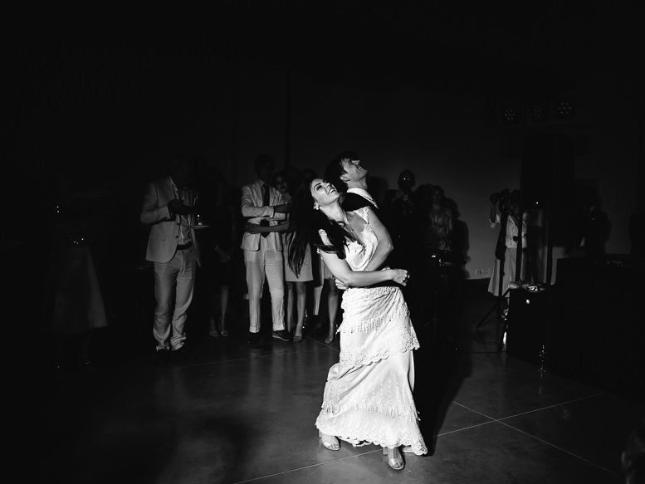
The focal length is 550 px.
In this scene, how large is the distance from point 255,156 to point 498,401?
14.2 ft

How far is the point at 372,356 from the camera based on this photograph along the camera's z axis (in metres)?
2.99

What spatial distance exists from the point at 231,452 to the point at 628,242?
7502 millimetres

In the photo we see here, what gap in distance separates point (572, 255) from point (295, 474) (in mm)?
7320

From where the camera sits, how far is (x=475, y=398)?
412 cm

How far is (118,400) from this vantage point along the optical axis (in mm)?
3963

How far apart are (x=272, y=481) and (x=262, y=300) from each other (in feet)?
12.2

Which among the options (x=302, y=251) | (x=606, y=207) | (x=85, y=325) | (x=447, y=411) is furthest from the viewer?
(x=606, y=207)

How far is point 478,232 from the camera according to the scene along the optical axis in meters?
9.75

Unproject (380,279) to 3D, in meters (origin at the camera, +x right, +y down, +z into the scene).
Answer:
(0.30, 0.19, 2.82)

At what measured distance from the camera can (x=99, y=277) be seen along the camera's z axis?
4.80 metres

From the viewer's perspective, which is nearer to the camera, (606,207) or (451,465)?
(451,465)

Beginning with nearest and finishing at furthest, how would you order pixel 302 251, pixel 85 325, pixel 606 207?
pixel 302 251 → pixel 85 325 → pixel 606 207

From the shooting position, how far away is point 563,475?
296cm

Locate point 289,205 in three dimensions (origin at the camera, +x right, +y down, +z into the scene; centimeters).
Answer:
(-33, -36, 545)

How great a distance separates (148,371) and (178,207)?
54.8 inches

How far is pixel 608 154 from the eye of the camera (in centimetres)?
854

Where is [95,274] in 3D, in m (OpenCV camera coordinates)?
(-1.93, 0.27, 4.71)

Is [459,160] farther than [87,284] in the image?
Yes

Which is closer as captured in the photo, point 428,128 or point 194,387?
point 194,387

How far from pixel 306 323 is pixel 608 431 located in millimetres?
3504

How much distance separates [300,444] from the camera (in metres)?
3.30

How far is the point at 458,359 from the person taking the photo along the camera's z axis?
5.13 metres
